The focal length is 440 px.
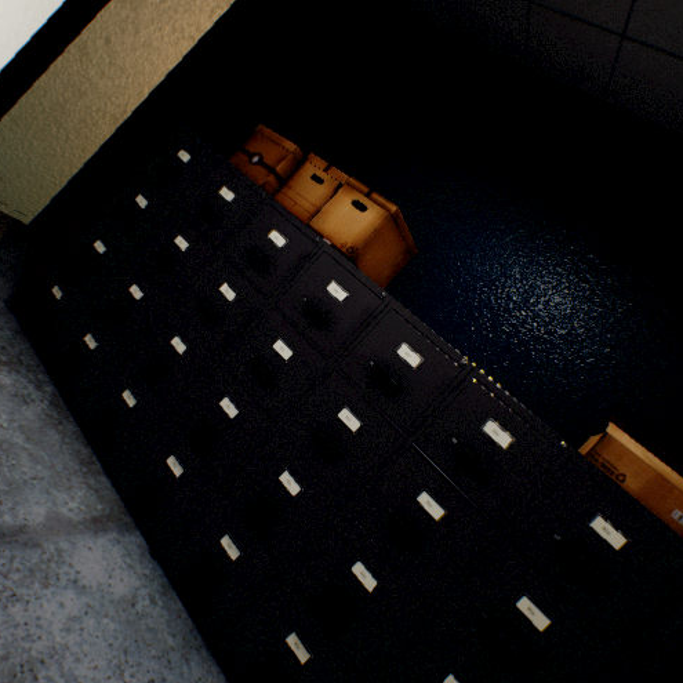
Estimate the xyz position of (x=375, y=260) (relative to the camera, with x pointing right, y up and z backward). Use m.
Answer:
(0.16, 0.37, -1.96)

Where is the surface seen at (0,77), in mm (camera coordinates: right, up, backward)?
(-2318, 1803, -2987)

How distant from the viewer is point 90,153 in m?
3.53

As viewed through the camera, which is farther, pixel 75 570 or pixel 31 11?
pixel 31 11

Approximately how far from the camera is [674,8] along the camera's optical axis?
5.61ft

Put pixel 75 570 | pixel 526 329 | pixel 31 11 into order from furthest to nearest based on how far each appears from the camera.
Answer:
pixel 31 11 → pixel 526 329 → pixel 75 570

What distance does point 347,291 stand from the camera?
5.71 ft

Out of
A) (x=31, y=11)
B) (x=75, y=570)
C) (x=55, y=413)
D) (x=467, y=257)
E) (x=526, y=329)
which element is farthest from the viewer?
(x=31, y=11)

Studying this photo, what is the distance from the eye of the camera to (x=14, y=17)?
458cm

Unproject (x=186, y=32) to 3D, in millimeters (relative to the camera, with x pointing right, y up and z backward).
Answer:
(-1209, 2435, -3419)

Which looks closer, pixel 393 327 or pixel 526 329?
pixel 393 327

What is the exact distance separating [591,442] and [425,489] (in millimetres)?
588

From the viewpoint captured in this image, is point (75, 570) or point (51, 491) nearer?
point (75, 570)

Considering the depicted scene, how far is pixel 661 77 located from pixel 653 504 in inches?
74.3

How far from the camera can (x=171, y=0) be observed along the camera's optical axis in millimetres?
3212

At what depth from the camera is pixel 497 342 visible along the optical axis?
2175 millimetres

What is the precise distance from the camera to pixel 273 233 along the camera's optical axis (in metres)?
1.93

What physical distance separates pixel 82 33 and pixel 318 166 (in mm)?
2280

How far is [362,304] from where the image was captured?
5.60ft

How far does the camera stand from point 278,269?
1872mm

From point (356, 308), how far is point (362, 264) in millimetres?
290

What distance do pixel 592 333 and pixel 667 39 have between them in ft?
4.18

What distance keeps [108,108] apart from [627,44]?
3.46 metres
